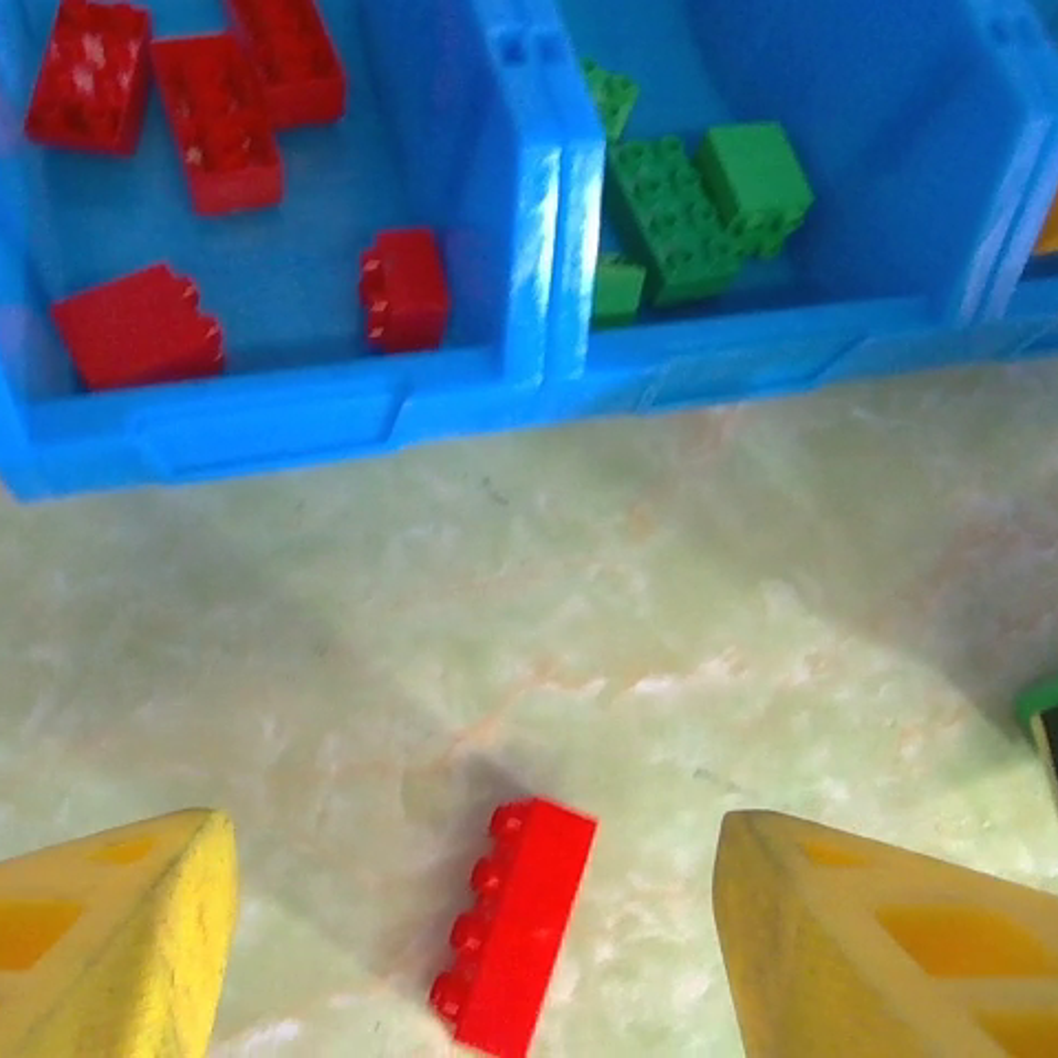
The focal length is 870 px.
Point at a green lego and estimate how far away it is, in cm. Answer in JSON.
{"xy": [746, 164], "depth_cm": 32.6}
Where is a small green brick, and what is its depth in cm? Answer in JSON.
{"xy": [620, 285], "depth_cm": 29.9}
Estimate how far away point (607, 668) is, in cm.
28.4
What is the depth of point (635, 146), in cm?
33.2
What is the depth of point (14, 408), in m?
0.213
